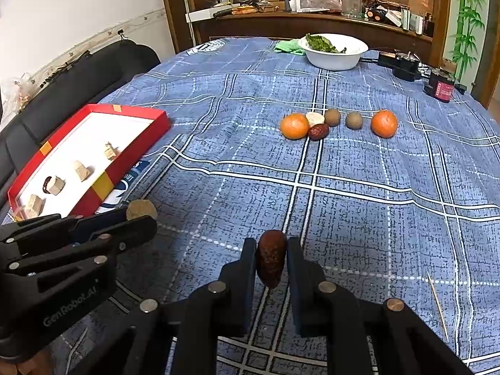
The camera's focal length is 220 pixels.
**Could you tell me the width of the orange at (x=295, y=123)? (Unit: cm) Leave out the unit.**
3.2

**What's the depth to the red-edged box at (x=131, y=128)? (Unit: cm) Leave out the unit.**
29.2

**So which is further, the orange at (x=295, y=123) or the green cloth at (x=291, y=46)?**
green cloth

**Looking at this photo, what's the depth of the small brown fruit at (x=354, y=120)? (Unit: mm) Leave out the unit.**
244

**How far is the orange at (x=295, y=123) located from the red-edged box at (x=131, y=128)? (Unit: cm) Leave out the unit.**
25.0

